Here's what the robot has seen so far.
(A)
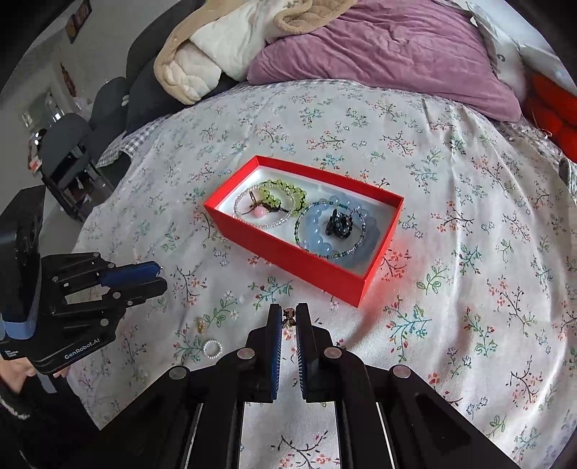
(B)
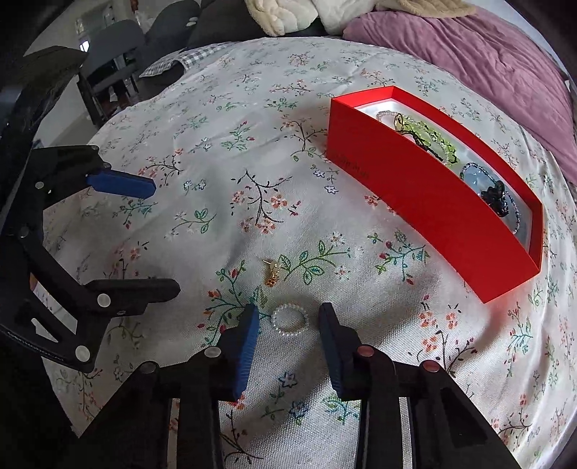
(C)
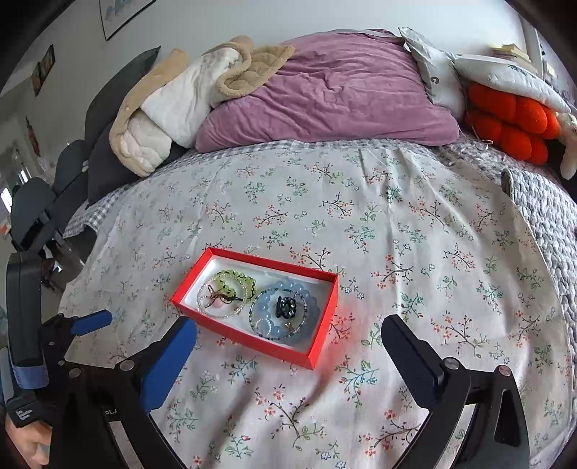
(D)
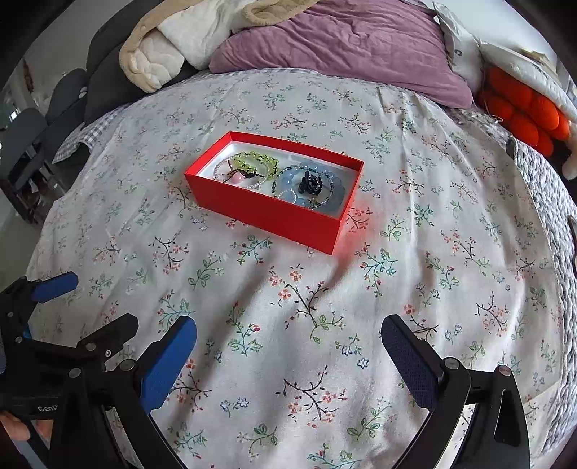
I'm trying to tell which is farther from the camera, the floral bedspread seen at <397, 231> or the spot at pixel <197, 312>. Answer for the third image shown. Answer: The floral bedspread seen at <397, 231>.
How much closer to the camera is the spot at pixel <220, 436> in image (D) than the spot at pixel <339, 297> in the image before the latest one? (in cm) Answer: 13.8 cm.
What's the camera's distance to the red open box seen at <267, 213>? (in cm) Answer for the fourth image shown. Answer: 21.1 cm.
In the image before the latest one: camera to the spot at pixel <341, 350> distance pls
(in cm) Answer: 21.8 cm.
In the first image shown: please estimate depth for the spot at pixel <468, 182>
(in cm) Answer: 21.9 cm.
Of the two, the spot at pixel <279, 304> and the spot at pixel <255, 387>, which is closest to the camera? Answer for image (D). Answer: The spot at pixel <255, 387>.
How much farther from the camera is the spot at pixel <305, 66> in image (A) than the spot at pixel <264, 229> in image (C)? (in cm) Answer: 8.1 cm.
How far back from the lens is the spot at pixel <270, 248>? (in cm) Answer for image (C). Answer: 33.2 cm.
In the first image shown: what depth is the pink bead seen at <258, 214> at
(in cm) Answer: 21.6 cm.
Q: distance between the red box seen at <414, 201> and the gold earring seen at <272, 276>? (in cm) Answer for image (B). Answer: 10.3 cm.
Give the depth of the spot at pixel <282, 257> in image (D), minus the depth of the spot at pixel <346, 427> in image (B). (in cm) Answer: 13.6 cm.
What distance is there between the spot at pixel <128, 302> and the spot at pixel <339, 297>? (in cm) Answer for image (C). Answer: 35.2 cm.
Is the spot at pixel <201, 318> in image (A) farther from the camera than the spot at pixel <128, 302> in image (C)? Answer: No.
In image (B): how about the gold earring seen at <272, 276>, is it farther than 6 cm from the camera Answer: Yes.
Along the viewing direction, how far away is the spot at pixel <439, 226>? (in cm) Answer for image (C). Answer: 29.2 cm.
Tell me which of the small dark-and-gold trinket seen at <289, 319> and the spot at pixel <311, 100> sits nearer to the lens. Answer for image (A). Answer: The small dark-and-gold trinket seen at <289, 319>.
